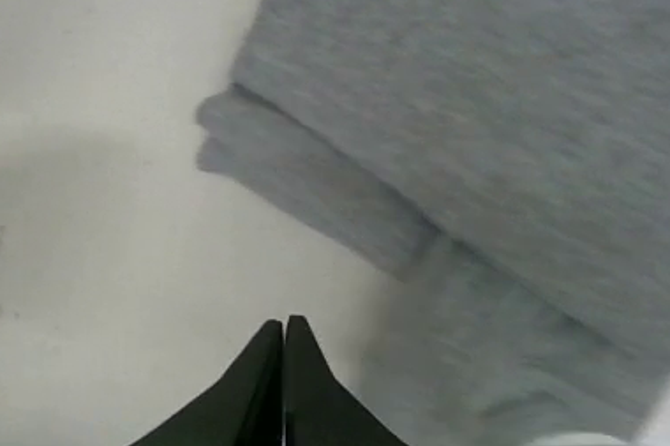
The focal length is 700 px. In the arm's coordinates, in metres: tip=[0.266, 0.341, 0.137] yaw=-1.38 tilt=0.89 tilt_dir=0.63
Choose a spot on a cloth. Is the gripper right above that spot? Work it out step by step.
Cloth: pixel (554, 66)
Going straight down, the gripper lands at: (439, 270)
Gap right in the image ≈ 0.037 m
Gap up in the image ≈ 0.068 m
Image right, in the arm's axes = (cos(yaw), sin(yaw)) = (cos(-1.38), sin(-1.38)) = (0.190, -0.982)
Image up, in the arm's axes = (-sin(yaw), cos(yaw)) = (0.982, 0.190)
Move = gap right × image right + gap up × image up = 0.037 × (0.190, -0.982) + 0.068 × (0.982, 0.190) = (0.074, -0.023) m
Goal = tip + move = (0.266, 0.341) + (0.074, -0.023) = (0.340, 0.318) m
Length of the move = √(0.074² + (-0.023)²) = 0.077 m
Lined up (within 0.02 m)? 0.077 ≥ 0.02, so no
